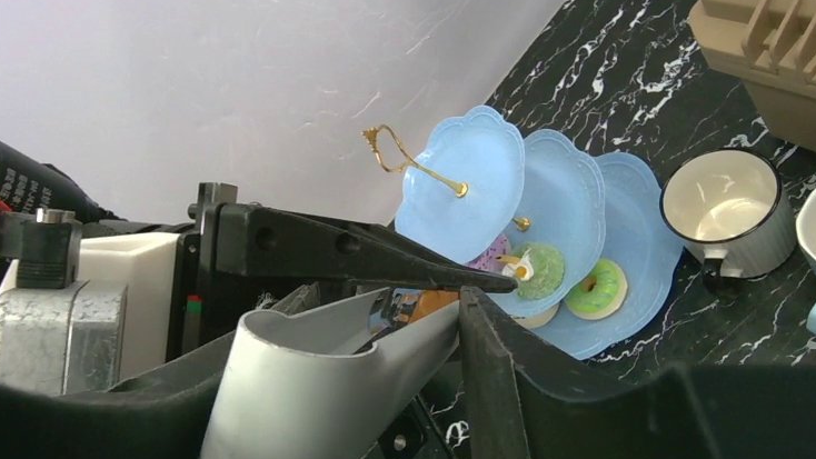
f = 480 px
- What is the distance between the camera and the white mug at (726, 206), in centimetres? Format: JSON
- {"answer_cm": 39.3}
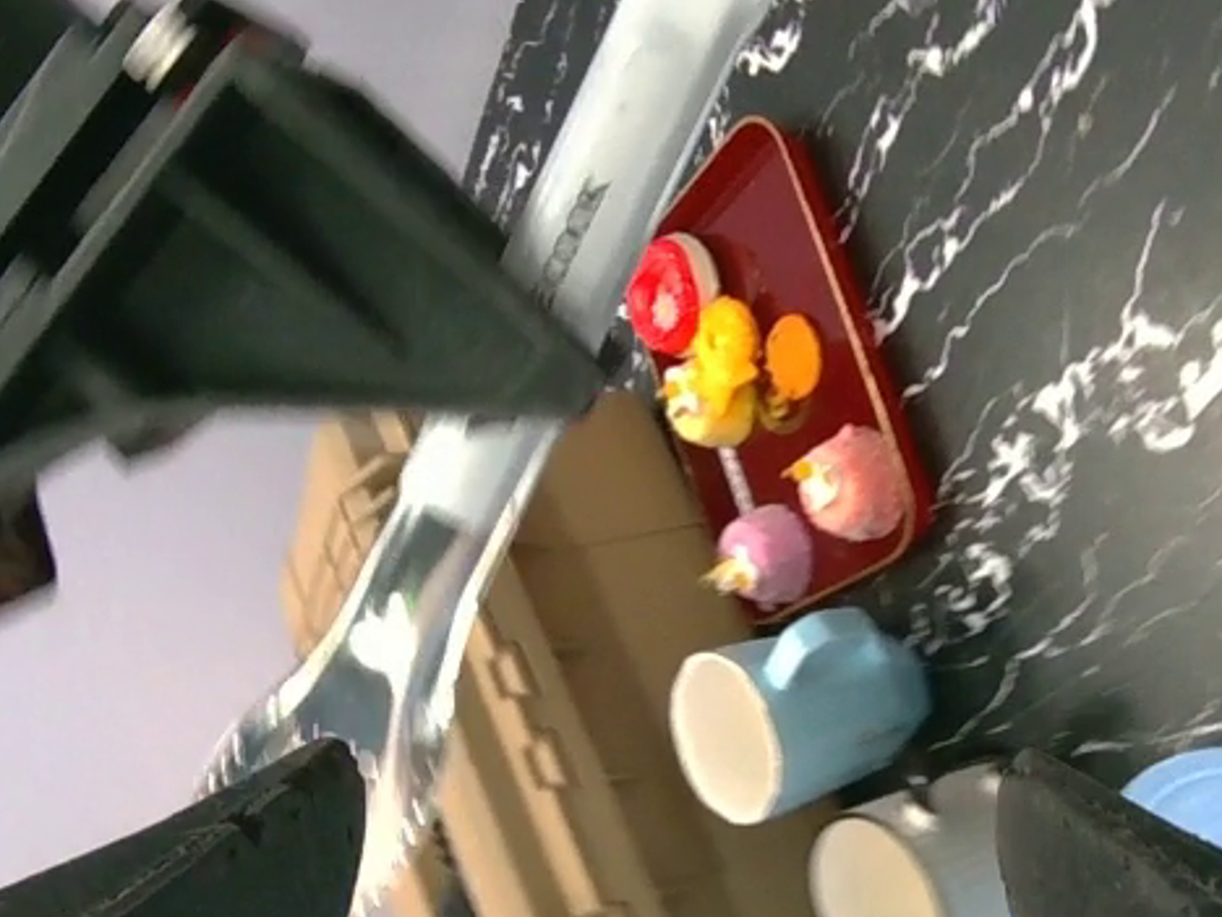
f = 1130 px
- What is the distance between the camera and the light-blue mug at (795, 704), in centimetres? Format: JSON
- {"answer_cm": 51.2}
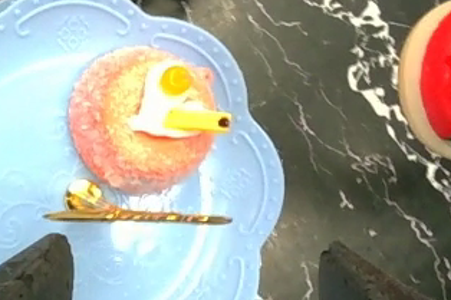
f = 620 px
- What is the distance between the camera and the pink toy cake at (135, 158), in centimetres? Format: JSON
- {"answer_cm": 21.7}
